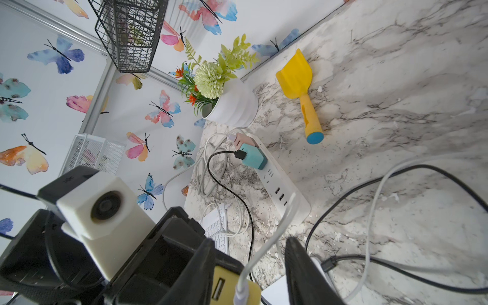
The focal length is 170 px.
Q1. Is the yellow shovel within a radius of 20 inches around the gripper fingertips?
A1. Yes

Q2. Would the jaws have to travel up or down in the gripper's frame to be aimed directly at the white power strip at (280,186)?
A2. Down

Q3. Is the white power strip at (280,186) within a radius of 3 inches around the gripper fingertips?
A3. No

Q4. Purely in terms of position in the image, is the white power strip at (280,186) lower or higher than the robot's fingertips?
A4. Higher

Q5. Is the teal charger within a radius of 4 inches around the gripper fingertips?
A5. No

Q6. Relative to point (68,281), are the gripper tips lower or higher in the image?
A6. Higher

